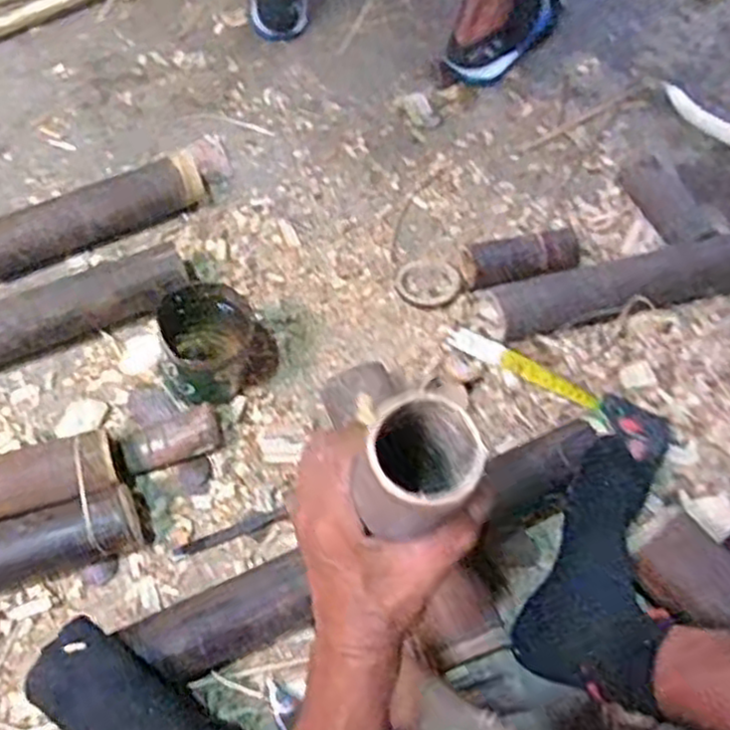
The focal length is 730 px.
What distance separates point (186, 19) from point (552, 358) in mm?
718

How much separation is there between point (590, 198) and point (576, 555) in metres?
0.498

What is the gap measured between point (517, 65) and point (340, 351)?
52.2 cm

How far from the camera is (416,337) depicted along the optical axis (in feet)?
2.867

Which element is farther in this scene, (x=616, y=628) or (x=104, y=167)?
(x=104, y=167)

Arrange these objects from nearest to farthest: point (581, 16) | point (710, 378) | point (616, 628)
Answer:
point (616, 628), point (710, 378), point (581, 16)

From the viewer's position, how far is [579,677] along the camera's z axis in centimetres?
69.1

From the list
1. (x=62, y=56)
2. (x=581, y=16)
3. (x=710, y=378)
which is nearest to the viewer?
(x=710, y=378)

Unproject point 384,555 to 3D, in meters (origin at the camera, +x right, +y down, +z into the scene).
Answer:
(0.008, 0.109, 0.425)

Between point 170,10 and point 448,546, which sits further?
point 170,10

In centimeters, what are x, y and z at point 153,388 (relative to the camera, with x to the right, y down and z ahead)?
(-24.3, 2.7, 80.4)

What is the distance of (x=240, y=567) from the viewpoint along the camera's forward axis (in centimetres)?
73.8

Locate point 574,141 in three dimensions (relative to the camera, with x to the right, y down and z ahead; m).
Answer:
(0.273, -0.302, 1.038)

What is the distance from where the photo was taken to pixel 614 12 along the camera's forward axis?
3.749ft

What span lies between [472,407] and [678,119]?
52.2 cm

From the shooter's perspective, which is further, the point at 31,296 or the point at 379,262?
the point at 379,262

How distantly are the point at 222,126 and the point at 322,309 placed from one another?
0.314 meters

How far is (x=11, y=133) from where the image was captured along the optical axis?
932mm

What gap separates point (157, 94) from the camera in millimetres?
989

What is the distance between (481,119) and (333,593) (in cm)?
78.0

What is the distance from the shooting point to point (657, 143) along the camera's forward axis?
1.036 m

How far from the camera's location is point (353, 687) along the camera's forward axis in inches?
16.35

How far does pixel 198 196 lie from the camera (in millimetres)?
882
